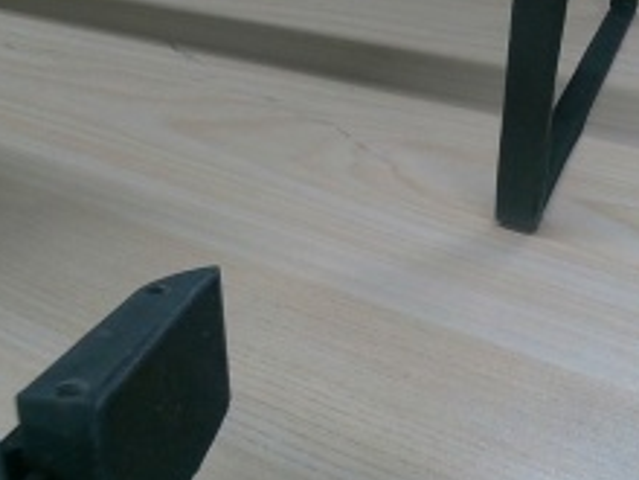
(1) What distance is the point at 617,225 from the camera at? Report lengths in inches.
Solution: 4.8
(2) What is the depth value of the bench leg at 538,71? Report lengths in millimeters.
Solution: 100
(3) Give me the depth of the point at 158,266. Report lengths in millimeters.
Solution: 127
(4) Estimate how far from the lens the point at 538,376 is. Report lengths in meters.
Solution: 0.096
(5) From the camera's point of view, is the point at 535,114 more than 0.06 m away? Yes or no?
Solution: yes
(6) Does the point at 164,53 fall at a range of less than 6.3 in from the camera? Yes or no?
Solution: no
